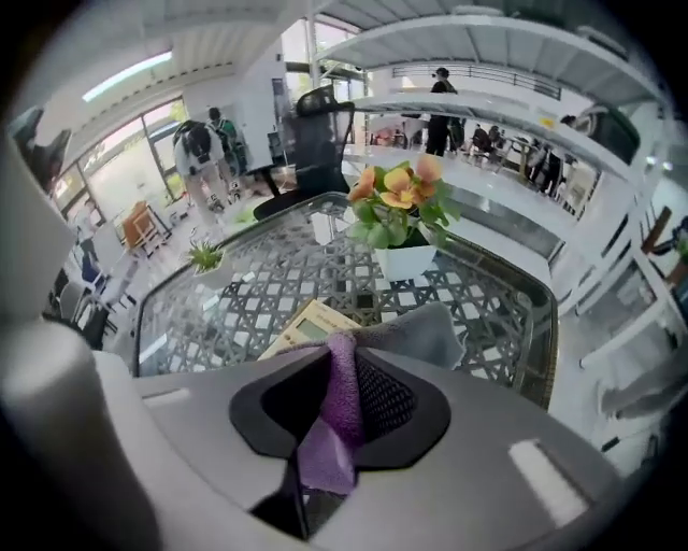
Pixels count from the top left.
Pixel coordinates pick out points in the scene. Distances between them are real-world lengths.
### How far is the point at x=303, y=249 away from the point at x=273, y=316?
14.7 cm

### Guess how far the cloth located at x=335, y=414 is from the lens.
7.6 cm

### Distance from the cloth located at x=335, y=414 to the point at x=443, y=193?
22.1 cm

